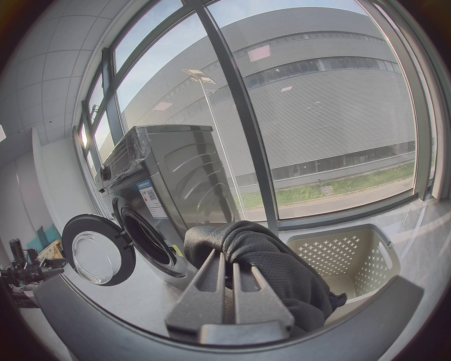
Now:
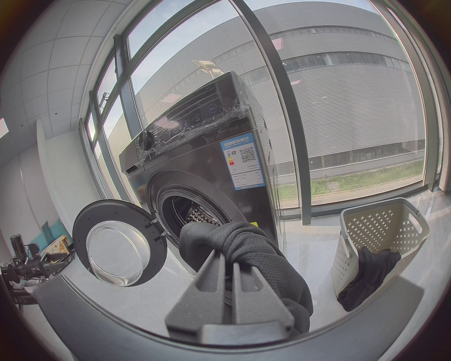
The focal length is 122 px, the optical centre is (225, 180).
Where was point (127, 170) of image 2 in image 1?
[100, 191]
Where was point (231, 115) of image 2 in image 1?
[133, 167]
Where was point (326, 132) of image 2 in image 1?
[293, 146]
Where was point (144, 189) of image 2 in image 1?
[111, 207]
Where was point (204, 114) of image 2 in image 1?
[124, 163]
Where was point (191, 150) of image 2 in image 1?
[127, 185]
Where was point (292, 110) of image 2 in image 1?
[249, 127]
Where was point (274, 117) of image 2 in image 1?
[237, 133]
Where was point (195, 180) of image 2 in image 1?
[134, 207]
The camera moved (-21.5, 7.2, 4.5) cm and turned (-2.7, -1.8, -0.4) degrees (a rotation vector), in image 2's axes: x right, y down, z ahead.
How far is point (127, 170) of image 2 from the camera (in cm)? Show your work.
In image 1: (100, 191)
Lens distortion: too large to triangulate
Depth by eye ≈ 43.5 cm
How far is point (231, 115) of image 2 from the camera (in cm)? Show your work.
In image 1: (133, 167)
Lens distortion: too large to triangulate
Depth by eye ≈ 20.6 cm
